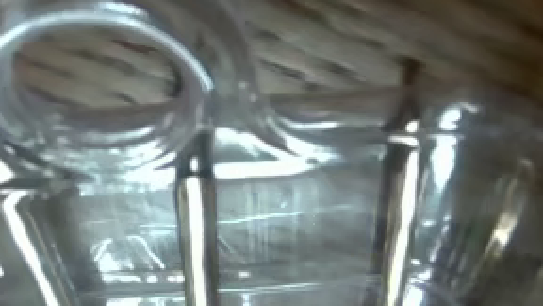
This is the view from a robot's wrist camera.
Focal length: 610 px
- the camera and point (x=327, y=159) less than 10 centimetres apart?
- Yes
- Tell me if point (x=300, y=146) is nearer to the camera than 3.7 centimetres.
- No
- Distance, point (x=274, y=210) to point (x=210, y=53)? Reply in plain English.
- The Euclidean distance from point (x=274, y=210) to point (x=210, y=53) measures 2.0 centimetres.
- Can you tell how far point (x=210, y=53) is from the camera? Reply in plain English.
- The camera is separated from point (x=210, y=53) by 5.4 centimetres.
